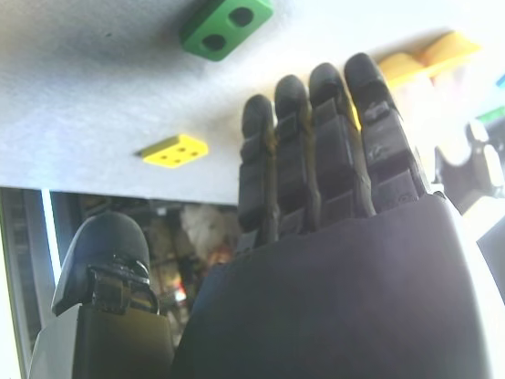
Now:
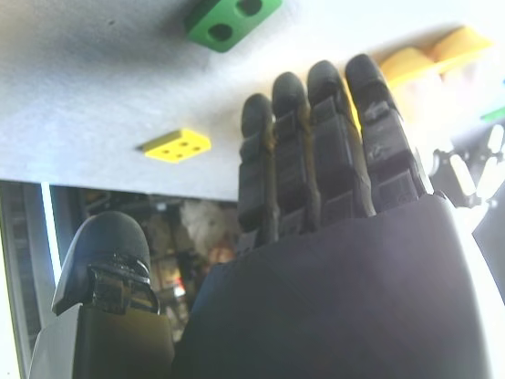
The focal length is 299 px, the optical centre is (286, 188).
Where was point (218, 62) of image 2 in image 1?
[213, 70]
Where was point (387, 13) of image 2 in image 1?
[377, 20]
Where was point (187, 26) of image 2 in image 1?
[181, 37]
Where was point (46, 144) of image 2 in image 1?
[46, 151]
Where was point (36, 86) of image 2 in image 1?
[36, 96]
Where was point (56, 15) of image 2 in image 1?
[56, 29]
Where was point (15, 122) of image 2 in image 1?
[17, 131]
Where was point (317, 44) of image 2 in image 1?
[309, 51]
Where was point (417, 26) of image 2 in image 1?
[406, 31]
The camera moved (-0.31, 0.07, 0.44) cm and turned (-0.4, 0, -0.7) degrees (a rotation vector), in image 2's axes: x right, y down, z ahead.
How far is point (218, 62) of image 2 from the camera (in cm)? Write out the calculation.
Match in image 1: (213, 70)
Lens distortion: small
Without the rotation = (213, 70) rotated by (0.4, 0, 0.7) degrees = (214, 67)
Parallax in y = 67 - 62 = 5 px, too small to triangulate
Estimated depth ≈ 16.4 cm
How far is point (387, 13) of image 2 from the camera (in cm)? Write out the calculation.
Match in image 1: (377, 20)
Lens distortion: small
Without the rotation = (377, 20) rotated by (0.4, 0, 0.7) degrees = (379, 18)
Parallax in x = 379 - 387 = -8 px, too small to triangulate
Estimated depth ≈ 16.6 cm
